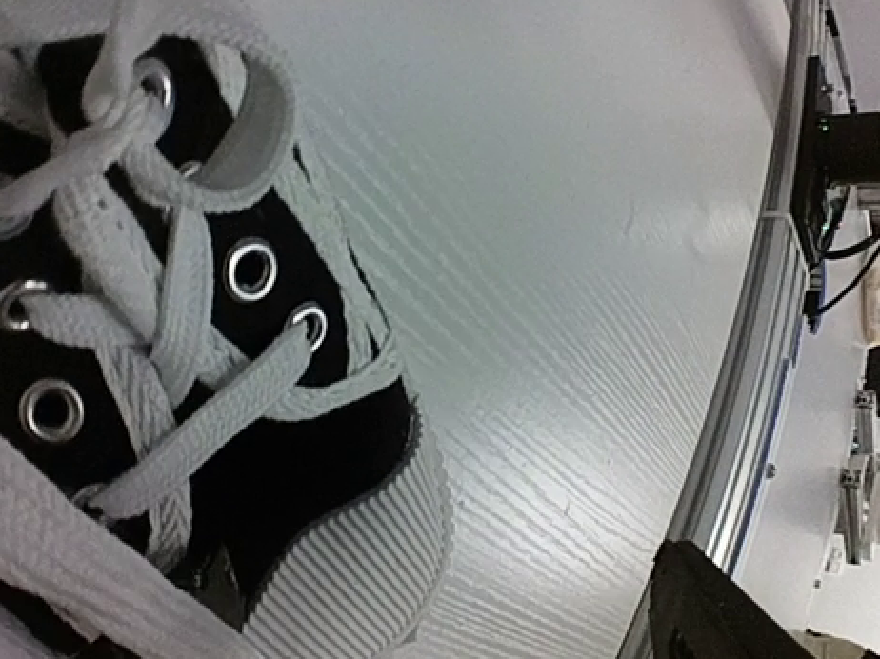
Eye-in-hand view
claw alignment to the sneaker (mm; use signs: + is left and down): 40, -41
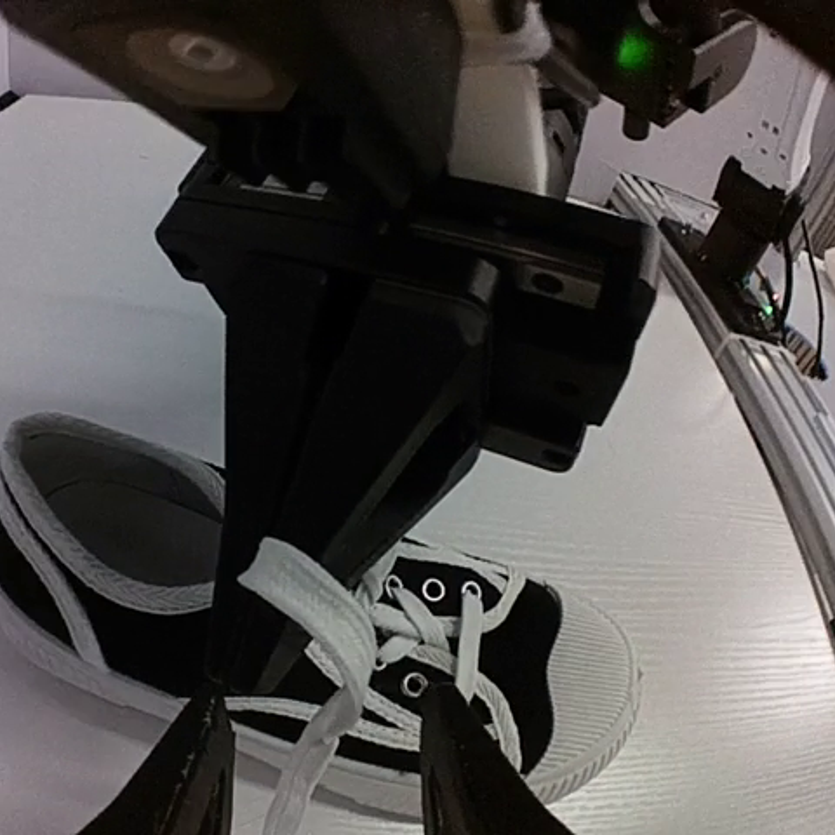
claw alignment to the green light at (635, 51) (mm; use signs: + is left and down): -92, -125
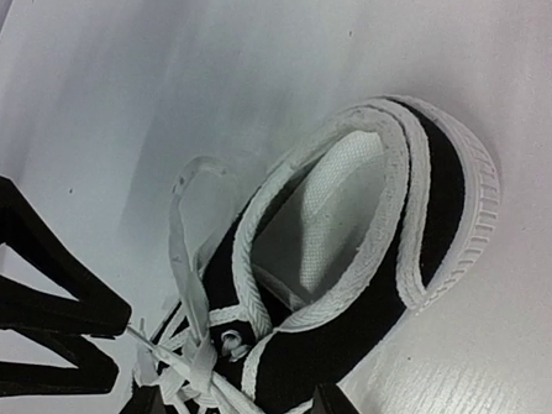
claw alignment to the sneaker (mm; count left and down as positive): -35, -34
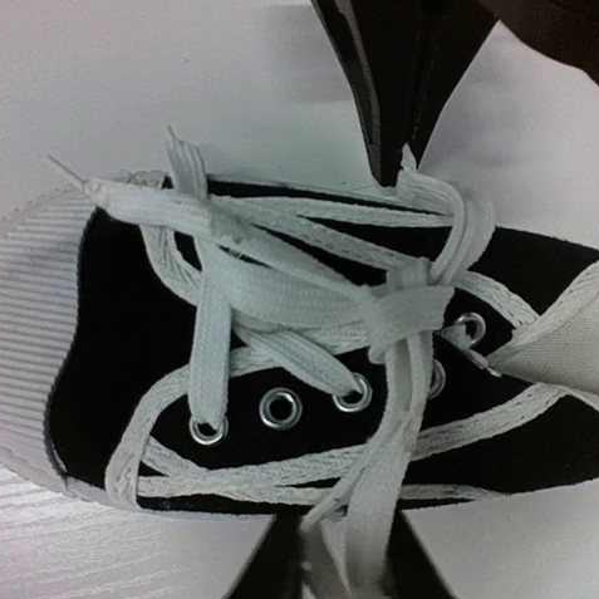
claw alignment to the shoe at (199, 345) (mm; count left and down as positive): 30, -41
